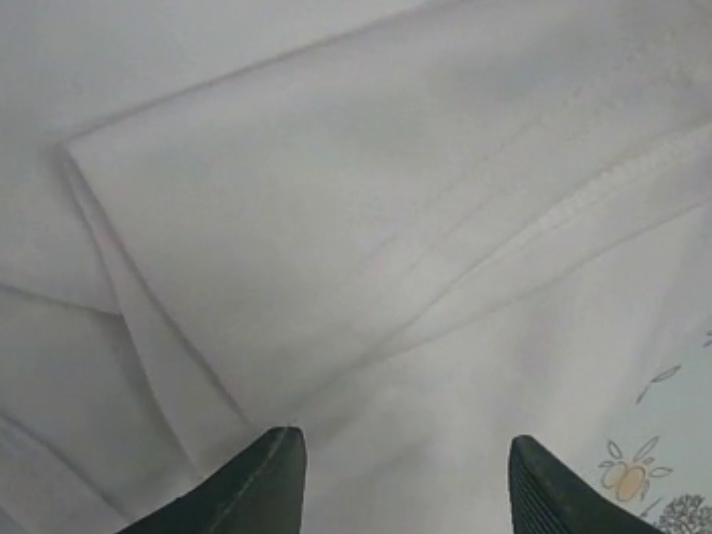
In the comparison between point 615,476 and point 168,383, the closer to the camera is point 168,383.
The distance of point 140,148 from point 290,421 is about 6.4 centimetres.
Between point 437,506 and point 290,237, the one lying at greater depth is point 437,506.
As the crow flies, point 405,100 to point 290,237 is 3.4 centimetres.
